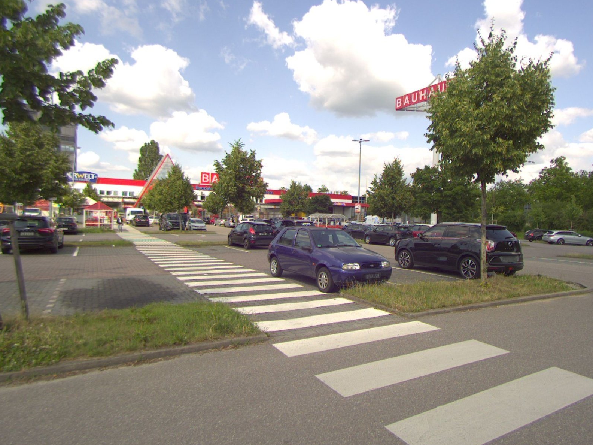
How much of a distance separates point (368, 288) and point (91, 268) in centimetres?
775

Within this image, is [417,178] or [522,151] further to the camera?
[417,178]

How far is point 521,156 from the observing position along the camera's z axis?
734 centimetres

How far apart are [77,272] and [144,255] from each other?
4800mm

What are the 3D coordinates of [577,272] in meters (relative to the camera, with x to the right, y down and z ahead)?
(9.00, 1.53, 11.56)

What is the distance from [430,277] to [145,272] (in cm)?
760

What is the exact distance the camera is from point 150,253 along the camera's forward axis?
1520cm

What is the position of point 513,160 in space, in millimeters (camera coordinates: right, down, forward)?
(4421, -1216, 7410)

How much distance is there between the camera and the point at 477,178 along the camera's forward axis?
8.50 meters

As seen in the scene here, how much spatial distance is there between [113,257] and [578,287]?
14.0m

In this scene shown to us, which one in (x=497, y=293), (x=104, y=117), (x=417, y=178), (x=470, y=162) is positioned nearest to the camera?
(x=104, y=117)

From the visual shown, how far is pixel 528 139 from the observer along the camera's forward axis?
766 centimetres

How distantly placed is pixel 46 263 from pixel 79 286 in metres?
4.52

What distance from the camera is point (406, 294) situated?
6.90 m

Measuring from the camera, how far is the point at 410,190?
3399cm

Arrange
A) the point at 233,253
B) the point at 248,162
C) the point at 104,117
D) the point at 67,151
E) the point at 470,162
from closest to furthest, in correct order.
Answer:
the point at 104,117 → the point at 470,162 → the point at 233,253 → the point at 67,151 → the point at 248,162

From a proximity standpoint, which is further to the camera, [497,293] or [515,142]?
[515,142]

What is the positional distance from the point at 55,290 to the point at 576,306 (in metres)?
10.0

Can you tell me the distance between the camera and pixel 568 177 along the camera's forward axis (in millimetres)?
62292

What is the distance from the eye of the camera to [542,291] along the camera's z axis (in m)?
7.83

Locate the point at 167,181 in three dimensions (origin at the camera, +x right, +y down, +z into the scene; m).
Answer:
(-13.49, -4.14, 38.95)

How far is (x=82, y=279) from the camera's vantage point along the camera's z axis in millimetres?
8719
